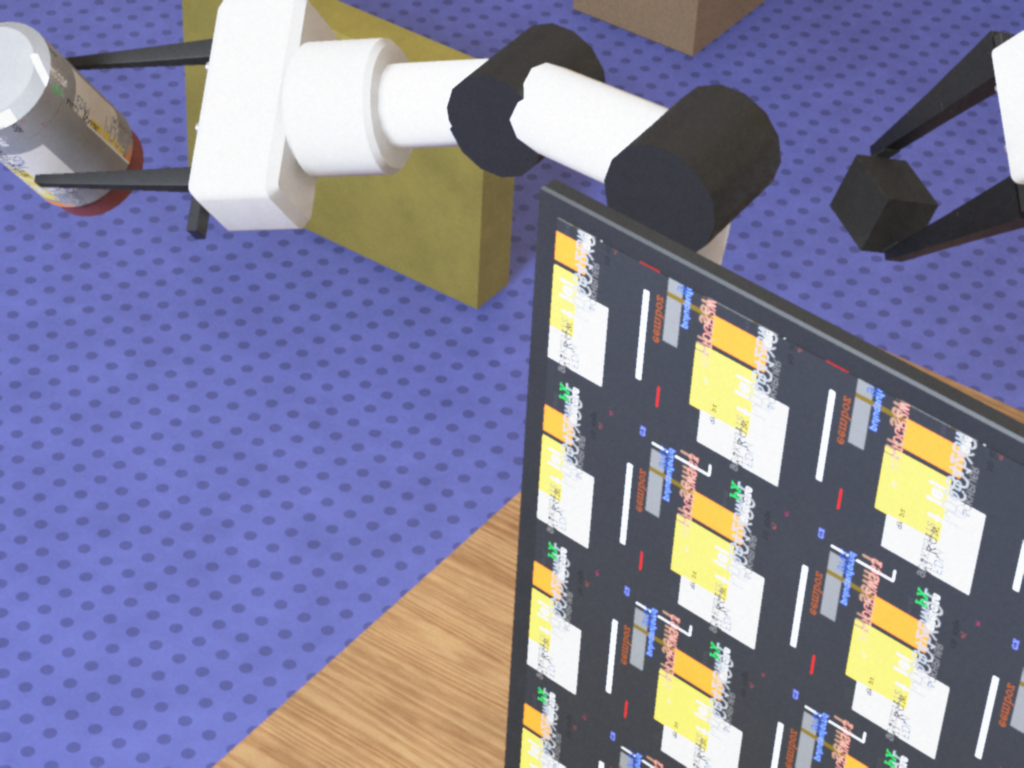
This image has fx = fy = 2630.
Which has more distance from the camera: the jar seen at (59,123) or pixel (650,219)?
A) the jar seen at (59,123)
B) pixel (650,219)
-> A) the jar seen at (59,123)
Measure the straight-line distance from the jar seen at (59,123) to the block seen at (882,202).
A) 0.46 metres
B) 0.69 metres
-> A) 0.46 metres
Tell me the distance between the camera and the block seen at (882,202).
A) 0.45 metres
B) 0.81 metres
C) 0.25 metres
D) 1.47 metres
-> D) 1.47 metres
